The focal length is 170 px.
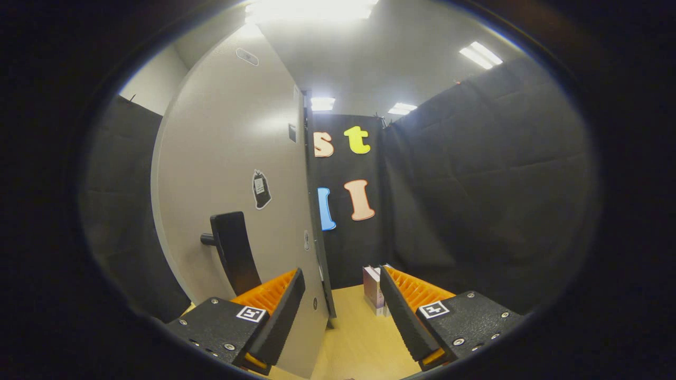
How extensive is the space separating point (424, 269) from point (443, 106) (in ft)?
3.668

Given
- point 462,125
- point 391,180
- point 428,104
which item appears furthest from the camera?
point 391,180

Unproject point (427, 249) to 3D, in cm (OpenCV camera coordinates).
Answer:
(50.5, 36.1, 89.6)

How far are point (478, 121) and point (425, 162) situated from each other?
0.445 meters

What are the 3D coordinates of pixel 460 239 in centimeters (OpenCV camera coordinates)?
(59.4, 24.8, 69.6)

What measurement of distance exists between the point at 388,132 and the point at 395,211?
70.2 cm

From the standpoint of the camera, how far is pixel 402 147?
111.5cm

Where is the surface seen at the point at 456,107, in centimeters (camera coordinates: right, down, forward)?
(60.7, -54.3, 64.8)

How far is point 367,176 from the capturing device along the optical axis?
120.2 centimetres

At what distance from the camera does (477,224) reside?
612mm

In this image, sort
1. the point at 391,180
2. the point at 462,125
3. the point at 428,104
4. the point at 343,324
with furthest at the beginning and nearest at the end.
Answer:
the point at 391,180
the point at 428,104
the point at 462,125
the point at 343,324

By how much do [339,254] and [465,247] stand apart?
0.754m

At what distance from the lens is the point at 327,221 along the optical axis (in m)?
1.075

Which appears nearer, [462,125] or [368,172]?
[462,125]

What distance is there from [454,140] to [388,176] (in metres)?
0.577

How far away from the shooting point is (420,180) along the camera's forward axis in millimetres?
980

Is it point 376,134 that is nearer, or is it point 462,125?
point 462,125

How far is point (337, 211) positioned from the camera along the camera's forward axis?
43.42 inches

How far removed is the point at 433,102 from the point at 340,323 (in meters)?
1.381

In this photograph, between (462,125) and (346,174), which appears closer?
(462,125)

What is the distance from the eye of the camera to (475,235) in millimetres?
616

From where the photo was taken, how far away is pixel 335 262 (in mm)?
1048

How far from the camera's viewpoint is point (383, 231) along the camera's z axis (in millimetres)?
1143
